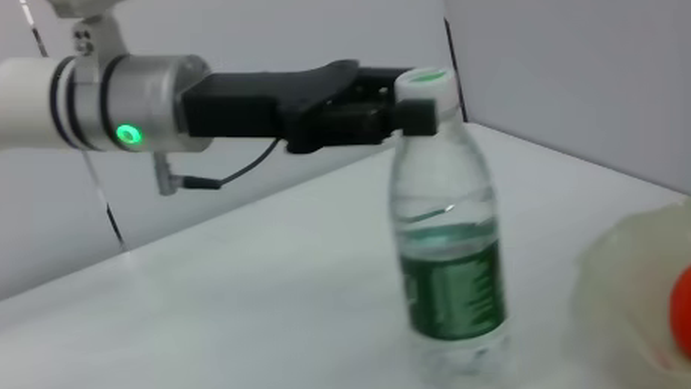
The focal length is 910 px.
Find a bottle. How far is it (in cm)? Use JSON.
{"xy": [441, 184], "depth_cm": 49.0}
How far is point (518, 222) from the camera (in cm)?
76.0
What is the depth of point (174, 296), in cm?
79.7
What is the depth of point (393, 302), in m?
0.693
